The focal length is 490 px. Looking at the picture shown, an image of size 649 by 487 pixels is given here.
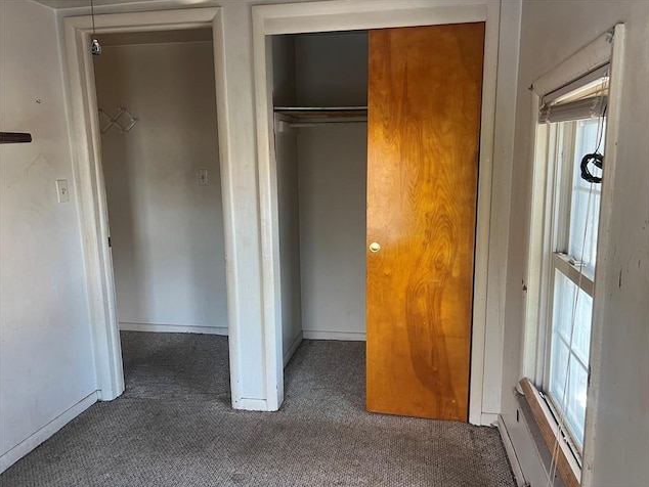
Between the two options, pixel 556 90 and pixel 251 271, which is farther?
pixel 251 271

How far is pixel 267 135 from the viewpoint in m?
2.43

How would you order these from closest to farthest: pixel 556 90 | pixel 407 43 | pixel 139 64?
pixel 556 90
pixel 407 43
pixel 139 64

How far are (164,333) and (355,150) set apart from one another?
6.82ft

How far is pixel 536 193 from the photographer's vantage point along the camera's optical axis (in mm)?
1901

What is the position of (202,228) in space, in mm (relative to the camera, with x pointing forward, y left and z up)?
(3748, 930, 113)

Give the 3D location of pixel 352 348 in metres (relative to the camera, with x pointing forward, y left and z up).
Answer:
(3.52, -0.20, -0.75)

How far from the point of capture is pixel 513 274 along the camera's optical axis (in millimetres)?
2203

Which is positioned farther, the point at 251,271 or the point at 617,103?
the point at 251,271

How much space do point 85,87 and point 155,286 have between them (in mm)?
1761

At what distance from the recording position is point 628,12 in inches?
42.6

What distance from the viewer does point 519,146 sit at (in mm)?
2121

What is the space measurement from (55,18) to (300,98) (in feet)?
4.88

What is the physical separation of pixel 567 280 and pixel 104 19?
2.43 meters

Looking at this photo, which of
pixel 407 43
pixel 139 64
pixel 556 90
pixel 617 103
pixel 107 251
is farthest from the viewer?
pixel 139 64

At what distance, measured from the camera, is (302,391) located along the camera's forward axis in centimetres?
289

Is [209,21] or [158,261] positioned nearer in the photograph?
[209,21]

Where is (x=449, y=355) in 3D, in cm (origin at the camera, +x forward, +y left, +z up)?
(249, -63, -57)

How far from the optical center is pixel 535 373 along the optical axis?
2.01 metres

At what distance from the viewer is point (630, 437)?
1.05m

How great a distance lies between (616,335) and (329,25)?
1.81 m

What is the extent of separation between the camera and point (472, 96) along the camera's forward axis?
225 cm

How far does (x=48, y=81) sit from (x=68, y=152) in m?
0.36
